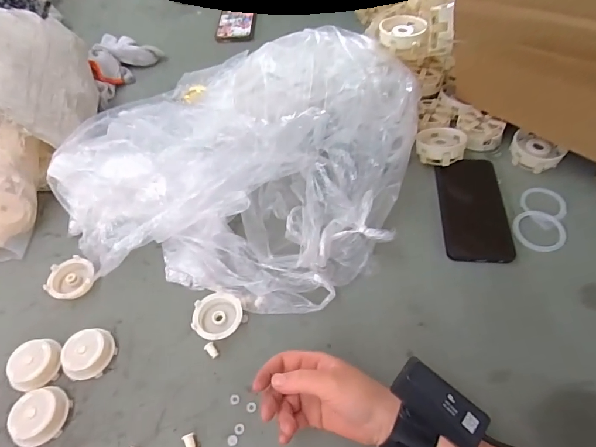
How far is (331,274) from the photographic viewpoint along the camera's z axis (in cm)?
44.7

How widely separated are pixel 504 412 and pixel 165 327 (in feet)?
1.187

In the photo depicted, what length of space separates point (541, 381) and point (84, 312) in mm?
495

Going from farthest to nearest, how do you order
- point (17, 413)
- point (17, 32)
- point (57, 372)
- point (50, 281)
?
point (17, 32), point (50, 281), point (57, 372), point (17, 413)

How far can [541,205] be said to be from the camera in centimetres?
49.1

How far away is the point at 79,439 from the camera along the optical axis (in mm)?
377

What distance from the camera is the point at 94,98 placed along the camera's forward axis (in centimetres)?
62.8

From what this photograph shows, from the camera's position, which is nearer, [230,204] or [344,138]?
[230,204]

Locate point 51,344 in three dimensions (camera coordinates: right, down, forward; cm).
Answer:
(-26.6, 13.1, 41.6)

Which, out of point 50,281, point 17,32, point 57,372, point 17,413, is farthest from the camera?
point 17,32

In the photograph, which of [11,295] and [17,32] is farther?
[17,32]

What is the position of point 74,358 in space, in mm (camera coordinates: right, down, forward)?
(-235, 142, 404)

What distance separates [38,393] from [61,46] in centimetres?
52.0

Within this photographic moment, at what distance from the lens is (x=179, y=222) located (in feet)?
1.296

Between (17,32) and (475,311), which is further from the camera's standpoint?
(17,32)

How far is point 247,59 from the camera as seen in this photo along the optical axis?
0.572 m

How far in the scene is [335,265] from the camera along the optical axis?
0.453 meters

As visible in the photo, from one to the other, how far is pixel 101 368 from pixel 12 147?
0.316 meters

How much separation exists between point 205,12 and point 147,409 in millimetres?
825

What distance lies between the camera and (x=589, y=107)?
47.2 cm

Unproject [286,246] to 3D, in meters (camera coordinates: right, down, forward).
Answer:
(-0.014, 0.028, 0.461)

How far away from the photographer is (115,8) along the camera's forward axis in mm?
932

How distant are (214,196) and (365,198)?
6.58 inches
